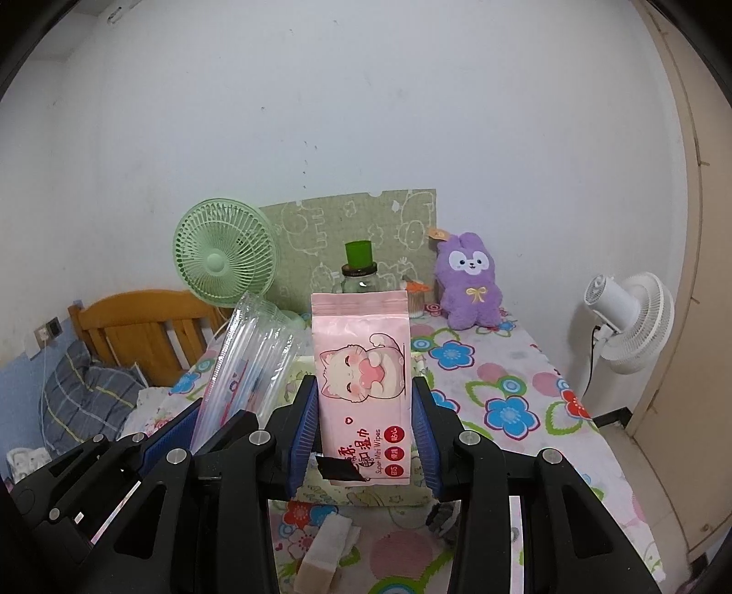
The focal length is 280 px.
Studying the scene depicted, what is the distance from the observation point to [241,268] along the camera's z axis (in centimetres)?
45.9

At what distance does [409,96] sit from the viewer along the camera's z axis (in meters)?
0.501

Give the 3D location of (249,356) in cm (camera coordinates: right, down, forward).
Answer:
(-5.7, 2.2, 13.1)

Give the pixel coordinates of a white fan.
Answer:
(629, 315)

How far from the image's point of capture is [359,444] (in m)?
0.113

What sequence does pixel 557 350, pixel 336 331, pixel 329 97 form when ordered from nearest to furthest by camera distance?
pixel 336 331 < pixel 329 97 < pixel 557 350

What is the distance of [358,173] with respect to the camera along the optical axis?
23.14 inches

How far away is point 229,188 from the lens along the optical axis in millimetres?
603

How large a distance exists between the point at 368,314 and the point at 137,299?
95.6 cm

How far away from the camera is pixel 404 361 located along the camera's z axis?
10.9 centimetres

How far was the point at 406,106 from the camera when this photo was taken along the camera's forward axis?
51.2cm

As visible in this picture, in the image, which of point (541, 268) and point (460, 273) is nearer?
point (460, 273)

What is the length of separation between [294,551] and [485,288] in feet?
1.816

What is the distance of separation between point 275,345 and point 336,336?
0.046m

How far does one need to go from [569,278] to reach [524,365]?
43.5 cm

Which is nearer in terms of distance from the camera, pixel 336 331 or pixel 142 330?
pixel 336 331

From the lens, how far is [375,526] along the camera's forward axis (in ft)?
0.727

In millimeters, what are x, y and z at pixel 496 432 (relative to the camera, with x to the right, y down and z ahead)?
(170, 154, 310)
